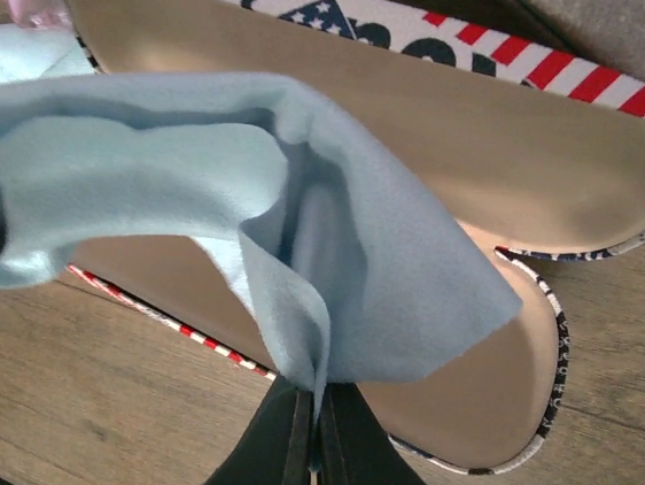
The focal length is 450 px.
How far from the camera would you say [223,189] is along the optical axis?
0.257 ft

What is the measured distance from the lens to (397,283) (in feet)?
0.249

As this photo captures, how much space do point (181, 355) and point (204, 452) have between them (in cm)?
5.6

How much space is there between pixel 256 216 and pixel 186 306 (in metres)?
0.057

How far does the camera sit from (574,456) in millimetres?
157

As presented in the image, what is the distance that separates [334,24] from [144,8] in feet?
0.182

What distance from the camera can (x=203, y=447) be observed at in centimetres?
22.0

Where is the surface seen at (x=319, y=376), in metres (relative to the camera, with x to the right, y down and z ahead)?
(-0.001, 0.023, 0.078)

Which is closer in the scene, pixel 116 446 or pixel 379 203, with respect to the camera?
pixel 379 203

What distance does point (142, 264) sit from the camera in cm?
12.7

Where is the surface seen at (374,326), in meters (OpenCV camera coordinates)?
(0.009, 0.014, 0.077)

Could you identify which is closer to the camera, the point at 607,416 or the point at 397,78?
the point at 397,78

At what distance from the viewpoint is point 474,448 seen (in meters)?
0.113

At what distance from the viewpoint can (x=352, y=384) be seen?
0.272 feet

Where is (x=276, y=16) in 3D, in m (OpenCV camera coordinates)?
(-0.010, -0.047, 0.090)

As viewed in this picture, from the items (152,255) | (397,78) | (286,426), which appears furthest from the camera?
(152,255)

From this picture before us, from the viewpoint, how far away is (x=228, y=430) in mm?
209

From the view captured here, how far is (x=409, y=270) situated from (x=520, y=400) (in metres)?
0.063

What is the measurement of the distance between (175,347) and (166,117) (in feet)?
0.487

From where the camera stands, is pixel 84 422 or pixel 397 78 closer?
pixel 397 78

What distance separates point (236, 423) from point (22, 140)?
16.6cm

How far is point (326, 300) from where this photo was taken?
0.077 meters

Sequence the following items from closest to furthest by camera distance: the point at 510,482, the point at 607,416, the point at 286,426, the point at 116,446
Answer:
the point at 286,426 < the point at 607,416 < the point at 510,482 < the point at 116,446
